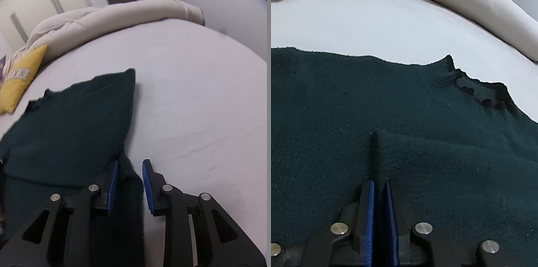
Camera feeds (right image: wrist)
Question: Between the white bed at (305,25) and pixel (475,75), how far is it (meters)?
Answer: 0.243 meters or so.

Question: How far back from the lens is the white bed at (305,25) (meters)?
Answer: Close to 0.200 meters.

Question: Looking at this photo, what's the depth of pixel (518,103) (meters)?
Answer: Around 0.333 meters.

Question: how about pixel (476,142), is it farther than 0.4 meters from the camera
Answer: no

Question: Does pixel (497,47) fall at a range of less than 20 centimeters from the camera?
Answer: no

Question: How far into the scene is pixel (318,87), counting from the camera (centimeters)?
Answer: Depth: 14.5 centimeters.

